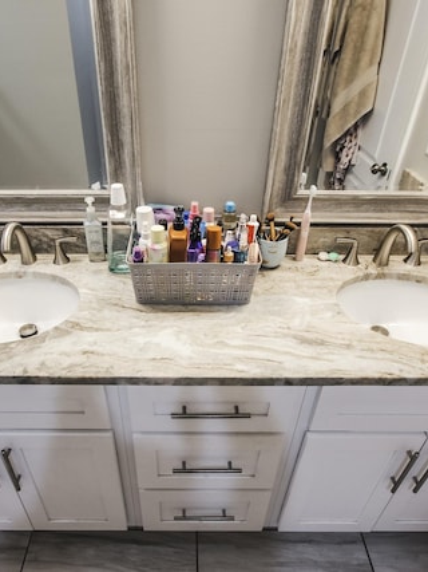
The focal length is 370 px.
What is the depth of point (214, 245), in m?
0.89
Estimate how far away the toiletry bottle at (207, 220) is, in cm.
95.7
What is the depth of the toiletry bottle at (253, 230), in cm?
94.9
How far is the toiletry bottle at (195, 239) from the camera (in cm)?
93.4
